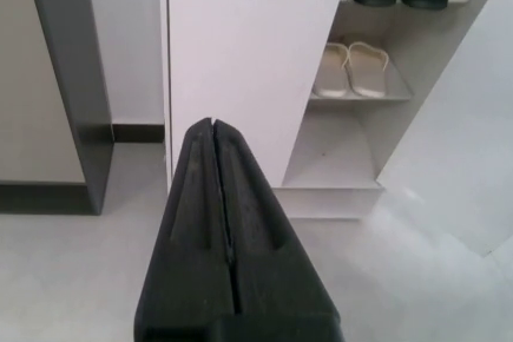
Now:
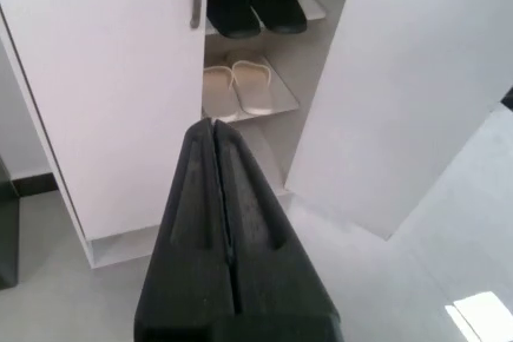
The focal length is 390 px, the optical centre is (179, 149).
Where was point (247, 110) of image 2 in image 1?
[356, 90]
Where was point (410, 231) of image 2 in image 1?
[508, 261]
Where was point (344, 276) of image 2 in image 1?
[422, 286]
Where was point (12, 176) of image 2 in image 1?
[113, 120]
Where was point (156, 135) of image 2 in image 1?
[267, 90]
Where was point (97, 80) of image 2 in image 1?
[230, 23]
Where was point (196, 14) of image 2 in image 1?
out of view
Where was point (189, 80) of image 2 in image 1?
[314, 40]
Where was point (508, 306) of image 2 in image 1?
out of view
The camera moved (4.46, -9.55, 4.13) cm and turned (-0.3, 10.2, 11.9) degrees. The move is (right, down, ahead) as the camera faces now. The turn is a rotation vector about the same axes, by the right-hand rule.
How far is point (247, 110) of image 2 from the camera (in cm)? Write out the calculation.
Same point in image 1: (356, 90)
Lens distortion: small
Without the rotation = (356, 90) rotated by (0.3, -10.2, -11.9) degrees = (263, 65)
Disparity in y = 65 - 110 = -45 px
Pixels from centre = 65 - 149 = -84 px
Depth = (focal length * move down - pixels from centre * move ahead) / disparity = (390 * (-9.55) - (-84) * 4.13) / (-45) = (-3724.5 - (-346.92)) / (-45) = -3377.58 / (-45) = 75.1 cm
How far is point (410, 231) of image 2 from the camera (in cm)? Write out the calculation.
Same point in image 1: (508, 261)
Lens distortion: too large to triangulate
Depth by eye: about 95.1 cm
